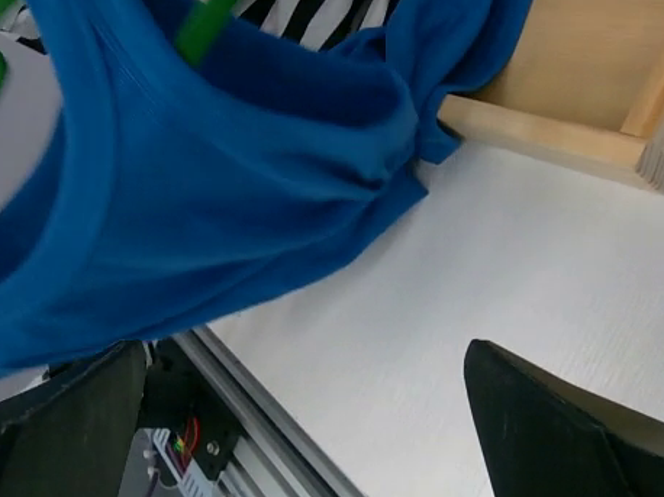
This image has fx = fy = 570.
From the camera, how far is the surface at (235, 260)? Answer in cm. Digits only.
36.4

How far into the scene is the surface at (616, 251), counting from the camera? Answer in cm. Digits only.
34.1

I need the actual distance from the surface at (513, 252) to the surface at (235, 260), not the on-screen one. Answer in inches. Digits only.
7.3

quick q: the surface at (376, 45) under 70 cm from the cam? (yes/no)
Yes.

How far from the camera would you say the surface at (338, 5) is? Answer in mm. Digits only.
440

